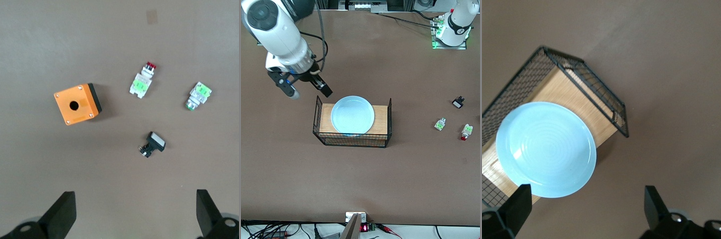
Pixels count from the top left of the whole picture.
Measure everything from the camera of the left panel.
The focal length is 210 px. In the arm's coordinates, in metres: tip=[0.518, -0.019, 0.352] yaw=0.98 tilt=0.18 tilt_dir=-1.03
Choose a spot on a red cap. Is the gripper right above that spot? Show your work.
Red cap: pixel (151, 65)
Going straight down, the gripper lands at: (156, 106)
Offset right in the image ≈ -0.011 m
Offset up in the image ≈ 0.100 m
Image right, in the arm's axes = (cos(yaw), sin(yaw)) = (cos(0.98), sin(0.98)) = (0.557, 0.830)
Image up, in the arm's axes = (-sin(yaw), cos(yaw)) = (-0.830, 0.557)
Move = offset right × image right + offset up × image up = -0.011 × (0.557, 0.830) + 0.100 × (-0.830, 0.557) = (-0.089, 0.047) m
Target = tip + move = (0.518, -0.019) + (-0.089, 0.047) = (0.429, 0.028) m
Distance to move = √((-0.089)² + 0.047²) = 0.101 m
Lined up (within 0.02 m)? 0.101 ≥ 0.02, so no
